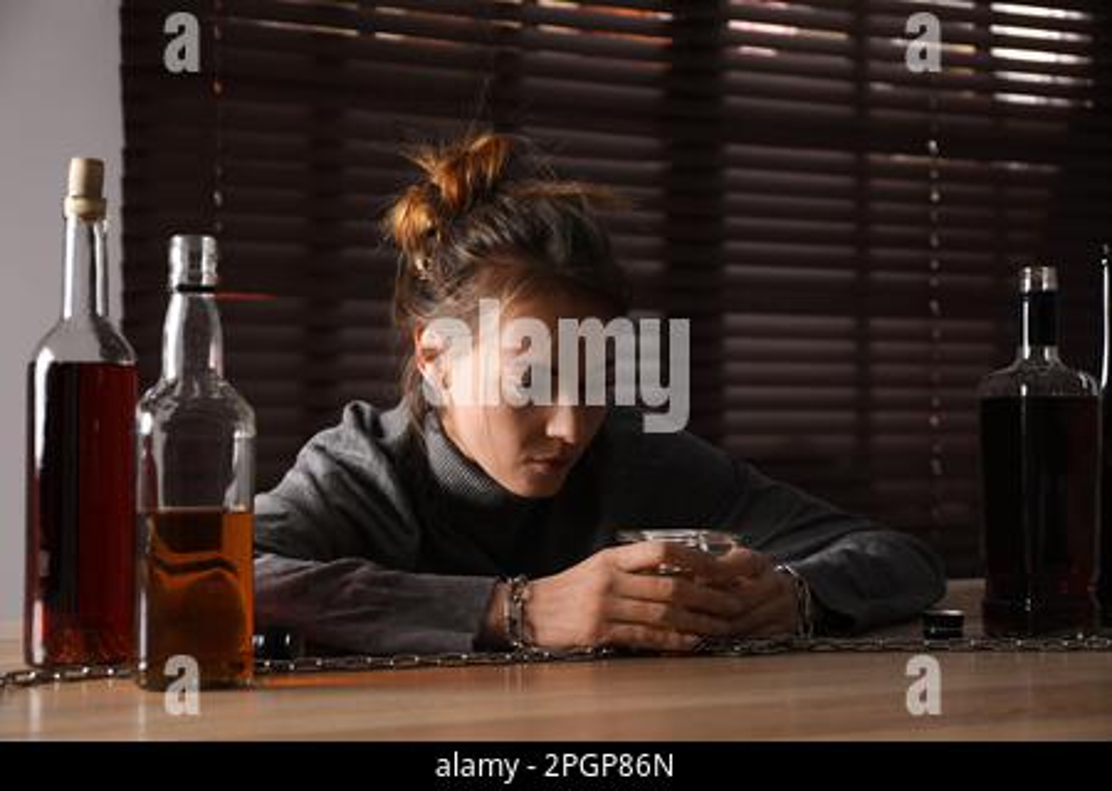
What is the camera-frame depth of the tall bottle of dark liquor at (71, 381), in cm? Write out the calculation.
Opposite edges: (87, 157), (77, 666)
Physical size across the line of sight ≈ 34.2 cm
Size in pixels = sqrt((87 - 77)^2 + (666 - 157)^2) = 509 px
Focal length ≈ 1530 px
Depth = focal length * physical size / size in pixels = 1530 * 34.2 / 509 = 102.8 cm
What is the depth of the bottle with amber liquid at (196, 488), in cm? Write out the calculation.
Opposite edges: (196, 234), (202, 686)
Physical size across the line of sight ≈ 27.5 cm
Size in pixels = sqrt((202 - 196)^2 + (686 - 234)^2) = 452 px
Depth = focal length * physical size / size in pixels = 1530 * 27.5 / 452 = 93.1 cm
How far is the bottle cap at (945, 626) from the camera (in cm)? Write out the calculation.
Opposite edges: (921, 624), (964, 624)
Physical size across the line of sight ≈ 3.4 cm
Size in pixels = 964 - 921 = 43 px
Depth = focal length * physical size / size in pixels = 1530 * 3.4 / 43 = 121.0 cm
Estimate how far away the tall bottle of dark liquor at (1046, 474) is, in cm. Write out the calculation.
Opposite edges: (1039, 266), (1039, 634)
Physical size across the line of sight ≈ 27.9 cm
Size in pixels = 634 - 266 = 368 px
Depth = focal length * physical size / size in pixels = 1530 * 27.9 / 368 = 116.0 cm
